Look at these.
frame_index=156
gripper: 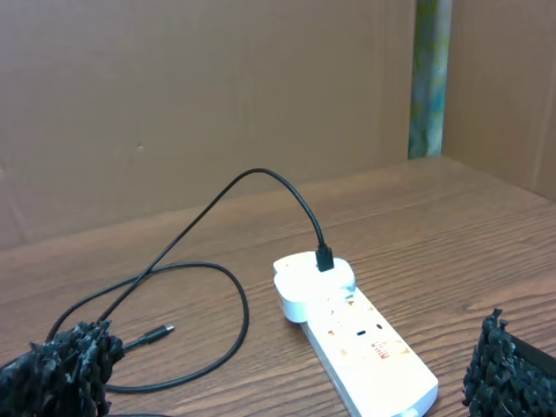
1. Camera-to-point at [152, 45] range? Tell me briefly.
52.8 cm from the camera.
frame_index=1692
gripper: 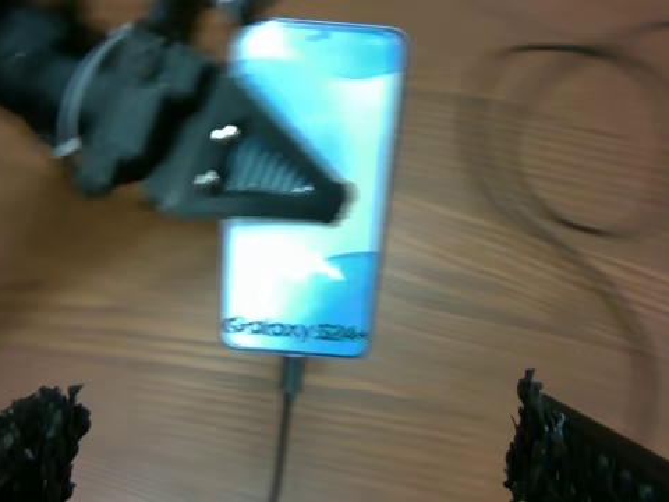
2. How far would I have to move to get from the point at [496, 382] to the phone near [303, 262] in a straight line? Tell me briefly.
26.0 cm
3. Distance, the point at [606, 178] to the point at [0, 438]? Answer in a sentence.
The distance is about 47.9 cm.
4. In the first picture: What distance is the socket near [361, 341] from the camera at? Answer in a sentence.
The depth is 29.6 cm.
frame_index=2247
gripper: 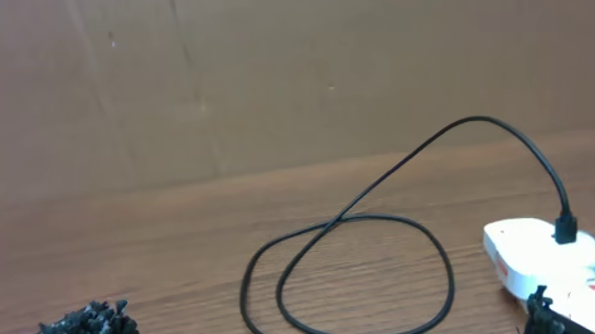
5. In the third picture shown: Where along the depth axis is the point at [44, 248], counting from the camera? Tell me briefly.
About 54.0 cm.
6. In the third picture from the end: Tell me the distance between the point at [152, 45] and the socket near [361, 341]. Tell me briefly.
Straight line: 47.2 cm.
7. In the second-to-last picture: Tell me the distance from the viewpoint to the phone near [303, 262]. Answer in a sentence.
It's about 20.3 cm away.
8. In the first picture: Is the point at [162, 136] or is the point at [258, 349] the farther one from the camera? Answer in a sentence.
The point at [162, 136], it's more distant.
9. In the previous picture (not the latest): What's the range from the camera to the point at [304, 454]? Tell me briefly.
36.3 cm from the camera.
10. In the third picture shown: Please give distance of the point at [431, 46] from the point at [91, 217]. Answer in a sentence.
They're about 54.1 cm apart.
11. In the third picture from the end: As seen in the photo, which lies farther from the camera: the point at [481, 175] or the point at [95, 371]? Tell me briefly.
The point at [481, 175], by depth.
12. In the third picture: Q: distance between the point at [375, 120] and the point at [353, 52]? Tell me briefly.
Estimated: 10.5 cm.
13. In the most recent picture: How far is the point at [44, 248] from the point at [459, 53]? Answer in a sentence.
It's about 61.3 cm.
